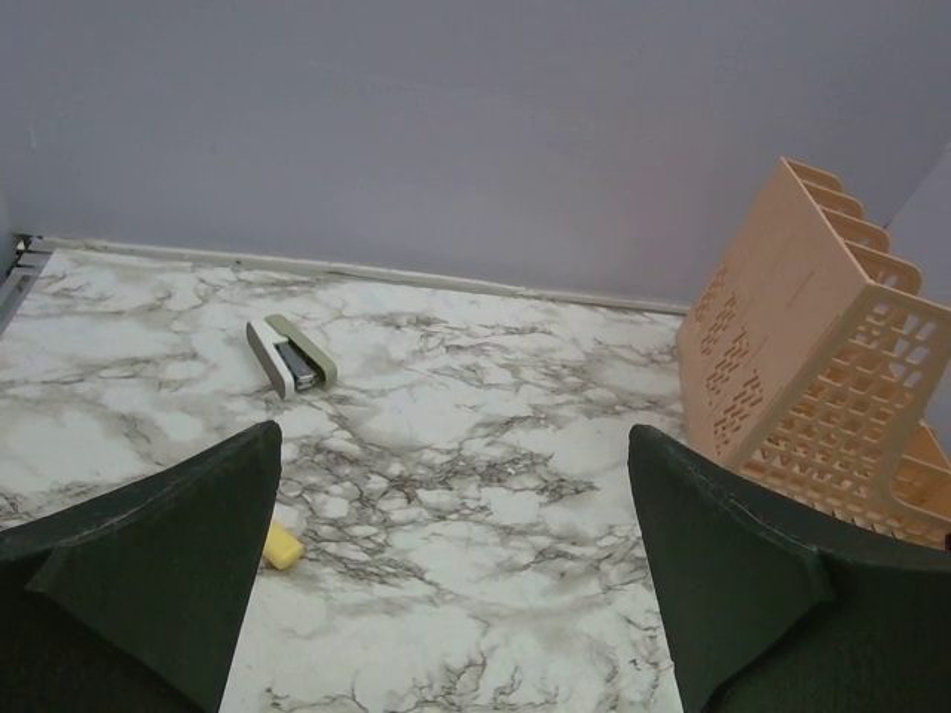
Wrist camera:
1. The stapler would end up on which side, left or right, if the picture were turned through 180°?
right
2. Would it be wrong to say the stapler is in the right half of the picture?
yes
